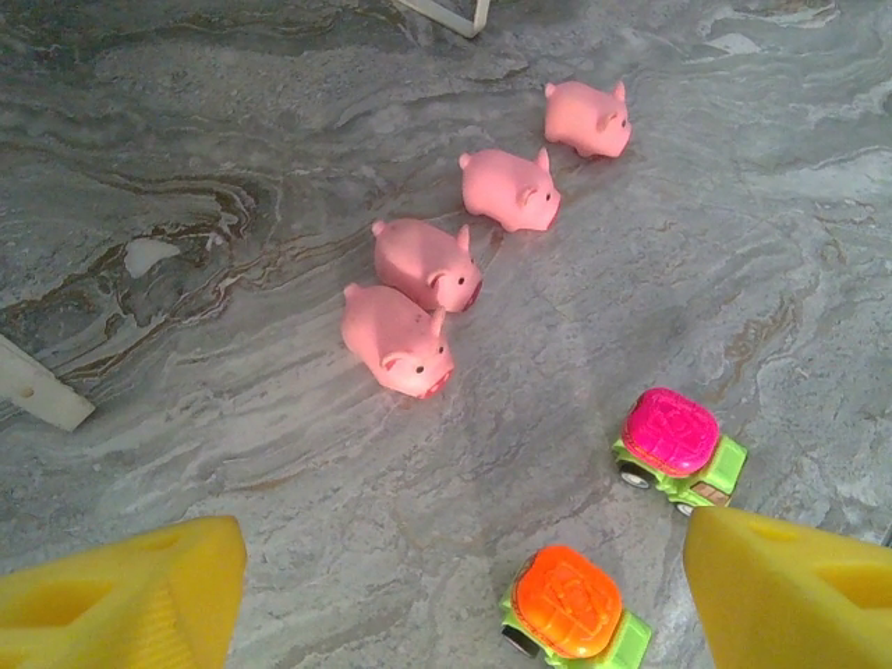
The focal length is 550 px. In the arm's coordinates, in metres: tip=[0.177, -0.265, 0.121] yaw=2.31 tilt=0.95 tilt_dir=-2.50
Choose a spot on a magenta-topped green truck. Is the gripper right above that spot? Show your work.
Magenta-topped green truck: at (676, 443)
Going straight down, the gripper lands at: (418, 587)
Error right in the picture ≈ 0.084 m
Error up in the picture ≈ 0.043 m
Picture right, in the arm's axes = (cos(yaw), sin(yaw)) = (cos(2.31), sin(2.31)) = (-0.674, 0.739)
Picture up, in the arm's axes = (-sin(yaw), cos(yaw)) = (-0.739, -0.674)
Move = error right * picture right + error up * picture up = 0.084 * (-0.674, 0.739) + 0.043 * (-0.739, -0.674) = (-0.088, 0.033) m
Goal = tip + move = (0.177, -0.265) + (-0.088, 0.033) = (0.089, -0.232) m
Distance to move = sqrt((-0.088)^2 + 0.033^2) = 0.094 m
Lined up (within 0.02 m)? 0.094 >= 0.02, so no
